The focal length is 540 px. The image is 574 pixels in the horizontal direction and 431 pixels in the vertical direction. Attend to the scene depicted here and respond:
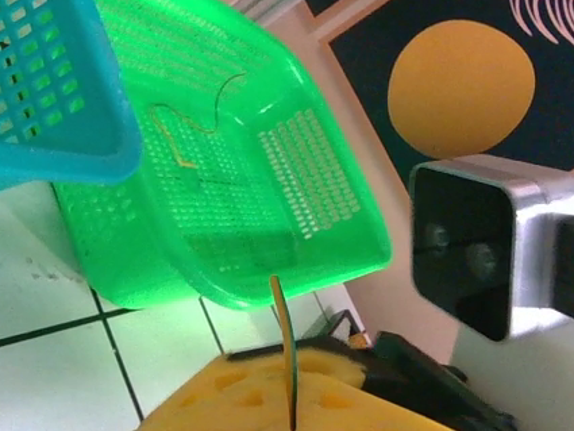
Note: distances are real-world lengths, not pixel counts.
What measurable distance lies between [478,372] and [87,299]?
23.6 cm

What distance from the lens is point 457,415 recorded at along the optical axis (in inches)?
5.65

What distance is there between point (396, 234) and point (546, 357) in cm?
57.8

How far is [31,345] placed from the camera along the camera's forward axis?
0.274 metres

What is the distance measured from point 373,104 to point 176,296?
49.3cm

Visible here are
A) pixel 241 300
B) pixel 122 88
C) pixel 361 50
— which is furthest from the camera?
pixel 361 50

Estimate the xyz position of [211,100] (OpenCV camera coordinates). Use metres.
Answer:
(-0.080, -0.121, 0.559)

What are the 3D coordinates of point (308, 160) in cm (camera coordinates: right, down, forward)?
(2.4, -6.2, 60.1)

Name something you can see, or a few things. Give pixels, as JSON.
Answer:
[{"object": "thin green-yellow cable", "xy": [285, 333]}]

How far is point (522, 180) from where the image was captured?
0.131 metres

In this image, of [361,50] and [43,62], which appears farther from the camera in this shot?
[361,50]

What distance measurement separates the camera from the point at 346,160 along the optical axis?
1.939 feet

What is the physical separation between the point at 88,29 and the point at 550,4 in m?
0.577

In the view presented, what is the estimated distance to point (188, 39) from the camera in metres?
0.465

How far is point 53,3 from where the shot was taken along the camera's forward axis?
26.5 centimetres

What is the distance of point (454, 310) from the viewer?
155 mm

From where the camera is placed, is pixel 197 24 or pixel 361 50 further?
pixel 361 50

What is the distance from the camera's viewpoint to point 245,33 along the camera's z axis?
0.504 m
